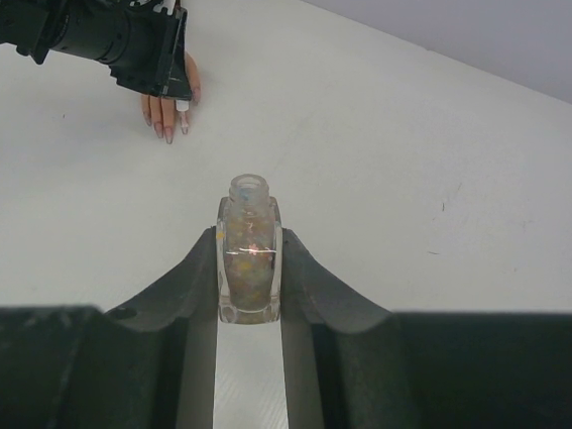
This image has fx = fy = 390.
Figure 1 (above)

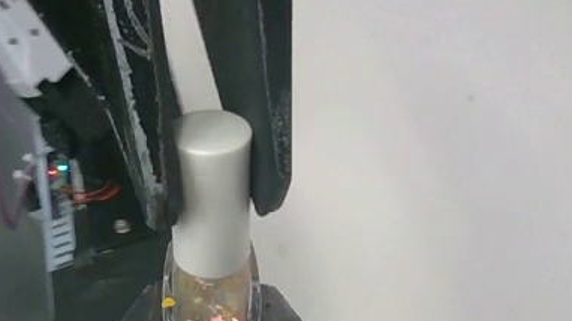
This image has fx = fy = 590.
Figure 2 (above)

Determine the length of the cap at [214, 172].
3.4 cm.
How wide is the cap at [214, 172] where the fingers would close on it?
1.3 cm.
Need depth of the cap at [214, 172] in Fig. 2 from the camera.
10.7 cm.
